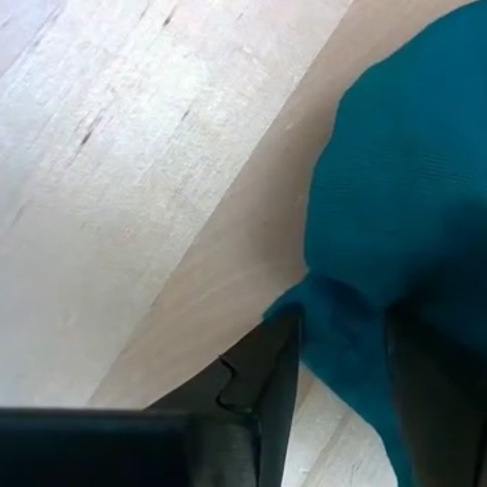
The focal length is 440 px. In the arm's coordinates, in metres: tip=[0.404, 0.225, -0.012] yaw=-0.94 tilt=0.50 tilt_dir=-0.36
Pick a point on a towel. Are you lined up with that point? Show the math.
Towel: at (338, 355)
Where the gripper would land: (339, 324)
Gap right in the image: about -0.005 m
Gap up in the image: about -0.004 m
Image right, in the arm's axes = (cos(yaw), sin(yaw)) = (cos(-0.94), sin(-0.94)) = (0.590, -0.808)
Image up, in the arm's axes = (-sin(yaw), cos(yaw)) = (0.808, 0.590)
Move = gap right * image right + gap up * image up = -0.005 * (0.590, -0.808) + (-0.004) * (0.808, 0.590) = (-0.006, 0.002) m
Target = tip + move = (0.404, 0.225) + (-0.006, 0.002) = (0.398, 0.227) m
Length of the move = sqrt((-0.006)^2 + 0.002^2) = 0.006 m
Lined up (within 0.02 m)? 0.006 < 0.02, so yes
